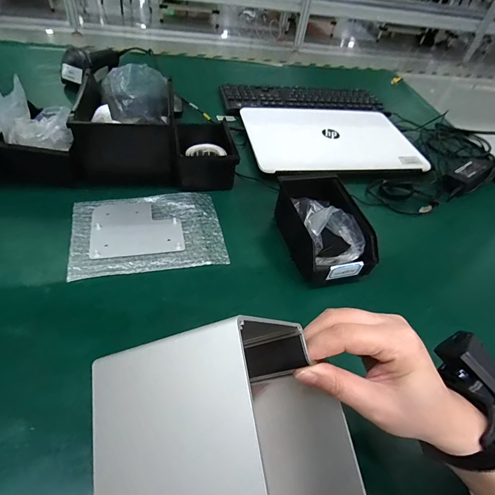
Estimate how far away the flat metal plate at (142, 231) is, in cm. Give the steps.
Opposite edges: (90, 233), (181, 225)
Real span ≈ 14.4 cm
Span in pixels = √((181 - 90)² + (233 - 225)²) = 91 px
Focal length ≈ 330 px
Distance = focal length × real span / span in pixels = 330 × 14.4 / 91 = 52.2 cm
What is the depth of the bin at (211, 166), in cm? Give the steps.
Opposite edges: (207, 123), (207, 191)
Real span ≈ 12.3 cm
Span in pixels = 191 - 123 = 68 px
Distance = focal length × real span / span in pixels = 330 × 12.3 / 68 = 59.7 cm
